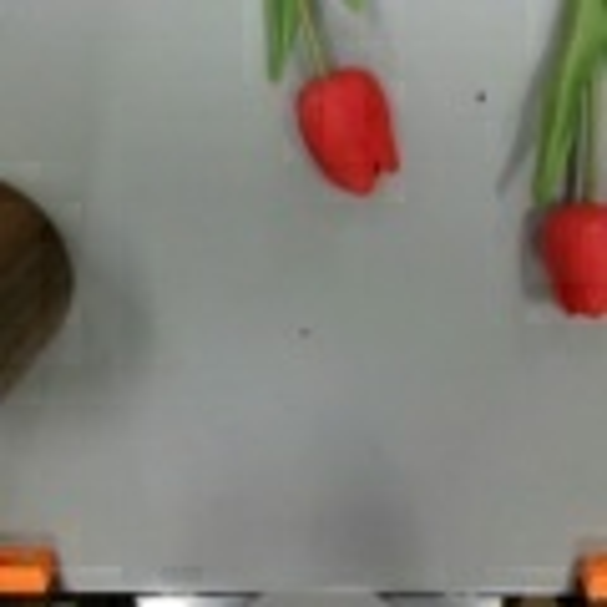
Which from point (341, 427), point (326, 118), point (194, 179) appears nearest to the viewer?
point (326, 118)

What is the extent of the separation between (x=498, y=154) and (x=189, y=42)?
127 mm

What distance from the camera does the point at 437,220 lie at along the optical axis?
12.54 inches

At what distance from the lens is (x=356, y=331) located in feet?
1.111

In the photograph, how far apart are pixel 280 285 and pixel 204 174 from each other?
0.056 metres

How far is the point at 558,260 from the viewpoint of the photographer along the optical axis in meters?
0.298

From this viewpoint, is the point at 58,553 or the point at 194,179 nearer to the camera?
the point at 194,179

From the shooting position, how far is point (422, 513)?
376 mm

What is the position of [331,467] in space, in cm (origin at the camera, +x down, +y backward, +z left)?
(6.7, -36.7, -0.2)

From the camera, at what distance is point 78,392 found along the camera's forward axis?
1.155 ft

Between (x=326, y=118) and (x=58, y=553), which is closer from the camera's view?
(x=326, y=118)

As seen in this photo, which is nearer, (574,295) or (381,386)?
(574,295)

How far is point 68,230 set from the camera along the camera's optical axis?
0.322 metres

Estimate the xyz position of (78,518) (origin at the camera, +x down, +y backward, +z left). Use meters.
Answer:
(0.094, -0.380, 0.122)

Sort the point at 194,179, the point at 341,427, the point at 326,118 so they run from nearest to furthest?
the point at 326,118
the point at 194,179
the point at 341,427

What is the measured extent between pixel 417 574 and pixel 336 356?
0.128 metres

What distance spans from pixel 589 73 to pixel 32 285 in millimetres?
221

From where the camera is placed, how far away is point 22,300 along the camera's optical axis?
0.285 meters

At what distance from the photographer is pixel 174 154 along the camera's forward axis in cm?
30.9

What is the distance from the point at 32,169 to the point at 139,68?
0.061 m

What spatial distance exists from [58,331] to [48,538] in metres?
0.116

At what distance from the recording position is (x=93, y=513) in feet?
1.241

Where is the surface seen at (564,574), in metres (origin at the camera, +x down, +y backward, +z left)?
(0.124, -0.388, -0.118)
